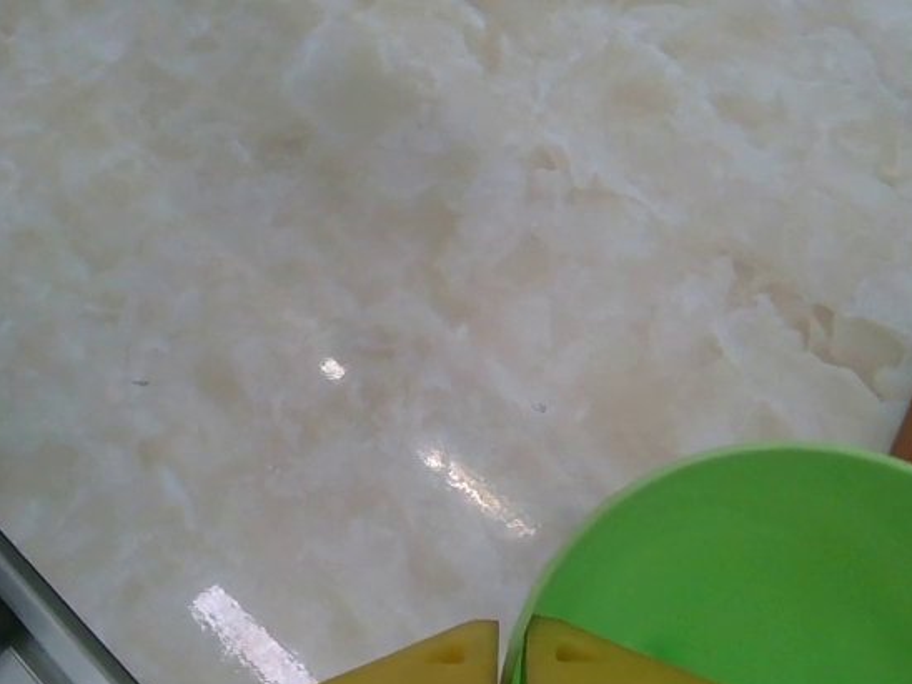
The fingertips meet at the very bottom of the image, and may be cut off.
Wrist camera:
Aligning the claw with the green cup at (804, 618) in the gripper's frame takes 58mm right and 20mm down.
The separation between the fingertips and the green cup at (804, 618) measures 67mm.
